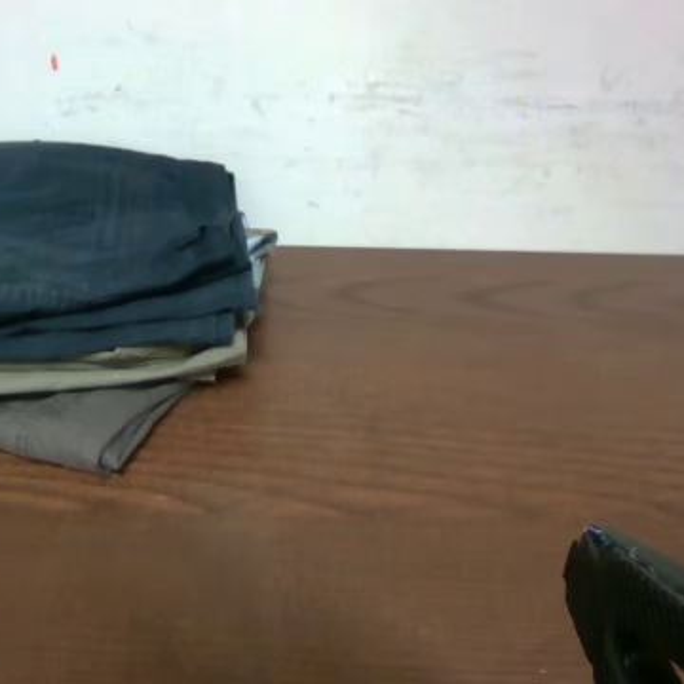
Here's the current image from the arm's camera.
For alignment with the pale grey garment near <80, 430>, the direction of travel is left.
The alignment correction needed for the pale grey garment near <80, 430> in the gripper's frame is 10.8 cm to the left and 12.0 cm down.
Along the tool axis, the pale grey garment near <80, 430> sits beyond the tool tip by 21.2 cm.
